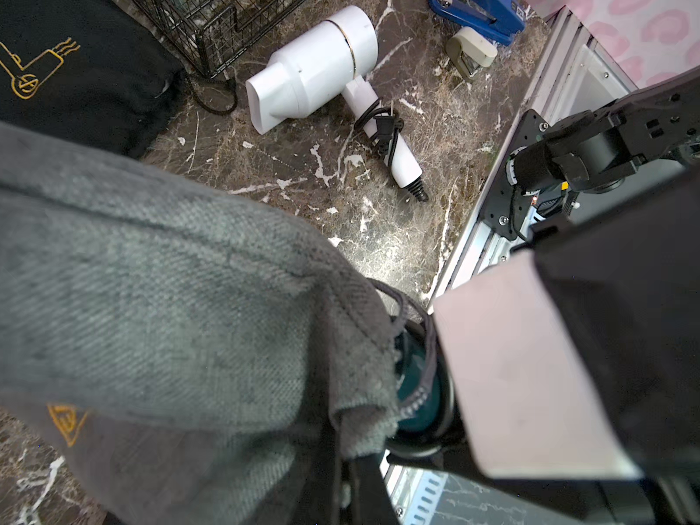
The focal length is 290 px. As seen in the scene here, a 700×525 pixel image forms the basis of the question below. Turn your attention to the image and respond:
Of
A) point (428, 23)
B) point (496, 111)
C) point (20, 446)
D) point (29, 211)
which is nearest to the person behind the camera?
point (29, 211)

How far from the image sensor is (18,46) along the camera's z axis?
0.268m

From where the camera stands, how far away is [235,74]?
1.108 ft

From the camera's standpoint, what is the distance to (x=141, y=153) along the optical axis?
0.991ft

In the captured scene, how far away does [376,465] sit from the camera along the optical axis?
2.81 inches

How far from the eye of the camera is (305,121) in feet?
1.190

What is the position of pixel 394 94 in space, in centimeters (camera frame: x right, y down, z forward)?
(6.0, -21.7, 40.6)

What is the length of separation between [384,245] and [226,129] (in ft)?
0.752

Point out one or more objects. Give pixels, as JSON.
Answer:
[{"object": "grey pouch", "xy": [159, 294]}]

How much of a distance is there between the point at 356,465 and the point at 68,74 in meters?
0.405

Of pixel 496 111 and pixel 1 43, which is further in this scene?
pixel 496 111

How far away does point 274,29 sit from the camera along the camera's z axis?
0.356 metres

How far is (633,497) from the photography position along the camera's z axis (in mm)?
84

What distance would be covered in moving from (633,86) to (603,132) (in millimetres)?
413

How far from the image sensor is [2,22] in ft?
0.858

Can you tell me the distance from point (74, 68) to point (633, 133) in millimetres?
561

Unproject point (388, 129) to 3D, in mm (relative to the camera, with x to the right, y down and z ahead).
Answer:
(43, -142, 335)

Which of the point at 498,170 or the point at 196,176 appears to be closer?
the point at 196,176
